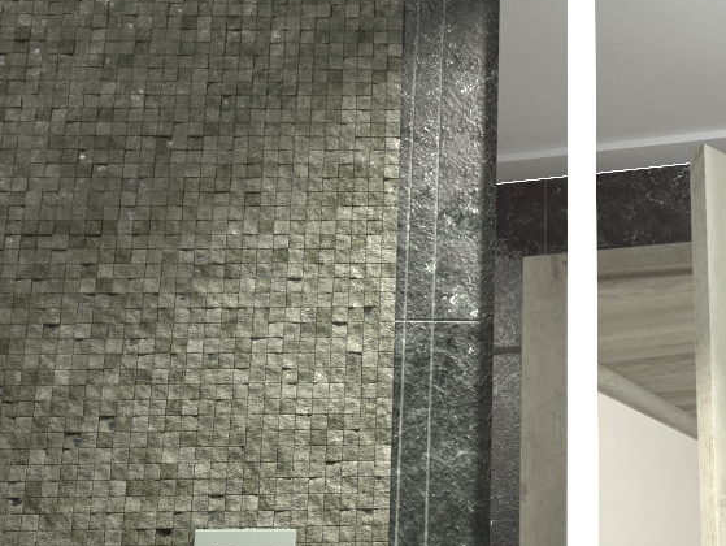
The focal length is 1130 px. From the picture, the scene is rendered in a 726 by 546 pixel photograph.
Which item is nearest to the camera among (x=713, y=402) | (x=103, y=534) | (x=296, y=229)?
(x=713, y=402)

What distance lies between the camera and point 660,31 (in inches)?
61.3

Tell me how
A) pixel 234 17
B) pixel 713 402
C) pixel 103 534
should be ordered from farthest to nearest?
pixel 234 17, pixel 103 534, pixel 713 402

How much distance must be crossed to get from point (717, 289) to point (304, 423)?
0.56 meters

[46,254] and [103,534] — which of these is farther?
[46,254]

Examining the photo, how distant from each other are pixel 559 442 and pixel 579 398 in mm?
62

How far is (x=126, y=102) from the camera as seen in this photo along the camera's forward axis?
5.52 feet

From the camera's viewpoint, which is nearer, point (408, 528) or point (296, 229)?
point (408, 528)

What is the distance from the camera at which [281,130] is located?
1.64 metres

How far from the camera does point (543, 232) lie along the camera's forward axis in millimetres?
1487

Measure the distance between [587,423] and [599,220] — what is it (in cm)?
27

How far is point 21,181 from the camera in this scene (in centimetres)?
166

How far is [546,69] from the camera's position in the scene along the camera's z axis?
1562mm

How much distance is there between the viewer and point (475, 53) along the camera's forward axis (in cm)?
164

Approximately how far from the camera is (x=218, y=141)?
1643mm

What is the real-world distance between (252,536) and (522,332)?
16.5 inches

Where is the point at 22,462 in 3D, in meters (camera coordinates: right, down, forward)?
(-0.41, 0.24, 1.54)

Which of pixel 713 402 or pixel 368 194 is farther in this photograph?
pixel 368 194

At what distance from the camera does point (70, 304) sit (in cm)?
160

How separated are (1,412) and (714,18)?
1.08 meters

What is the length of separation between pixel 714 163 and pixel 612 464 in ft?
1.43

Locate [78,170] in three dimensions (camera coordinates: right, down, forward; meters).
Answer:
(-0.37, -0.13, 1.66)

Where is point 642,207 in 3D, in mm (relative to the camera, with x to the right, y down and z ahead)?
(366, -90, 1477)
